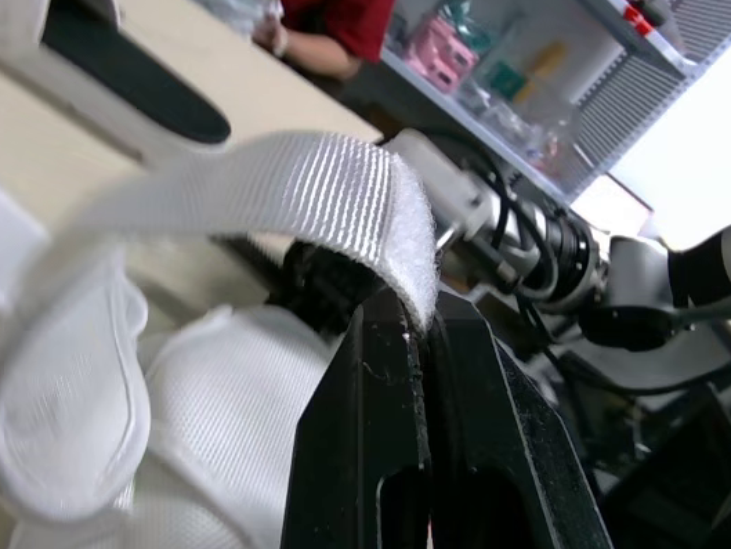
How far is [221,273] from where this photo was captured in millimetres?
289

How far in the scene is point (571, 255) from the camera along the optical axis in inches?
13.78

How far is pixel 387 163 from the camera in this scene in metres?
0.093

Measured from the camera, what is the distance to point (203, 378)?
156 mm

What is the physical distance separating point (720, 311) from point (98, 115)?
1.307ft

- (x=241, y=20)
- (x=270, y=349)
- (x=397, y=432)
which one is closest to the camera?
(x=397, y=432)

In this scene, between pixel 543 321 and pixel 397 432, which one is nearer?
pixel 397 432

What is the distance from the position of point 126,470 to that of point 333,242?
74 mm

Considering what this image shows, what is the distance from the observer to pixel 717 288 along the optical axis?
341 mm

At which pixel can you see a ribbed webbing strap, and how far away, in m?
(260, 190), 0.081 m

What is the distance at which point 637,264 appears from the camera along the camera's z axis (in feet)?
1.209

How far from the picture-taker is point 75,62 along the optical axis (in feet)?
0.954

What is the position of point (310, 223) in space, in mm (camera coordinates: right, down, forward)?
(-8, -7, 76)

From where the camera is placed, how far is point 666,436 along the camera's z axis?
57.1 cm

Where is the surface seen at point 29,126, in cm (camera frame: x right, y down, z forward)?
(-17.3, -7.6, 27.2)

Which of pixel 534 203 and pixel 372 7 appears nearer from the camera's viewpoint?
pixel 534 203

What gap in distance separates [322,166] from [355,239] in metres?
0.015

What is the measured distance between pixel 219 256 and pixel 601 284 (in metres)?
0.250
